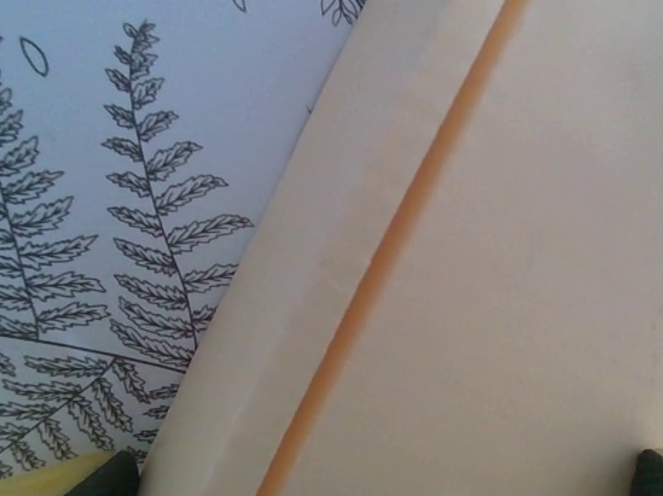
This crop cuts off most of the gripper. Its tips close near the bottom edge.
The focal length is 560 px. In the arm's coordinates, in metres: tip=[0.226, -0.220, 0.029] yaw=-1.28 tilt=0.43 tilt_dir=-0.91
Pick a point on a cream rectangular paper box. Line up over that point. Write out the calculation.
Cream rectangular paper box: pixel (532, 265)
Going straight down, the gripper lands at: (382, 476)
Gap right in the picture ≈ 0.024 m
Gap up in the picture ≈ 0.036 m
Picture right, in the arm's axes = (cos(yaw), sin(yaw)) = (cos(-1.28), sin(-1.28)) = (0.287, -0.958)
Picture up, in the arm's axes = (-sin(yaw), cos(yaw)) = (0.958, 0.287)
Move = gap right × picture right + gap up × picture up = 0.024 × (0.287, -0.958) + 0.036 × (0.958, 0.287) = (0.041, -0.013) m
Target = tip + move = (0.226, -0.220) + (0.041, -0.013) = (0.267, -0.233) m
Distance to move = √(0.041² + (-0.013)²) = 0.043 m
Already lined up (within 0.02 m)? 0.043 ≥ 0.02, so no
